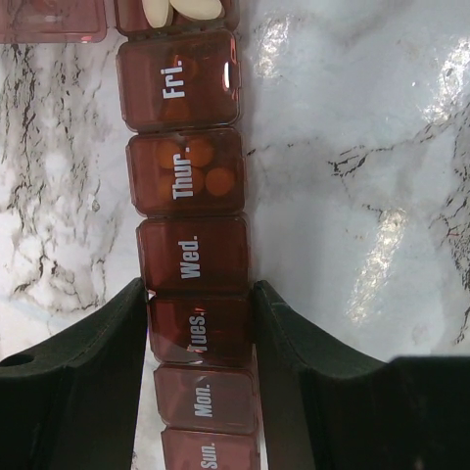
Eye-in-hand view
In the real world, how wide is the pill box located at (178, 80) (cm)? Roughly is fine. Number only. 3
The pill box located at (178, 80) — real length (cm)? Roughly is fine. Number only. 4
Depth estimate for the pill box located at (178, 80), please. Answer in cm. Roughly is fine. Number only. 12
